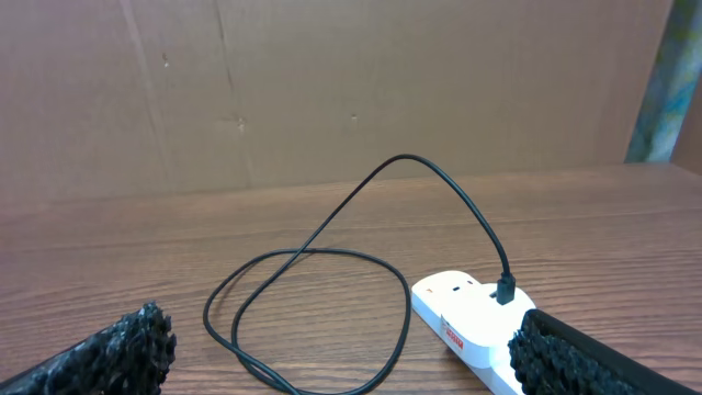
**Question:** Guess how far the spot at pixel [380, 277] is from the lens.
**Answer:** About 39.3 centimetres

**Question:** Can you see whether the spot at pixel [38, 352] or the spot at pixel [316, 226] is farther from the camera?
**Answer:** The spot at pixel [316, 226]

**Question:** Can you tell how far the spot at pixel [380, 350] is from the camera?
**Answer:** About 30.6 centimetres

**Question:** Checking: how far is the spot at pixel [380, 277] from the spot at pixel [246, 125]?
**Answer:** About 35.9 centimetres

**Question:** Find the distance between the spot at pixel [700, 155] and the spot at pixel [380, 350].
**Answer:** About 60.7 centimetres

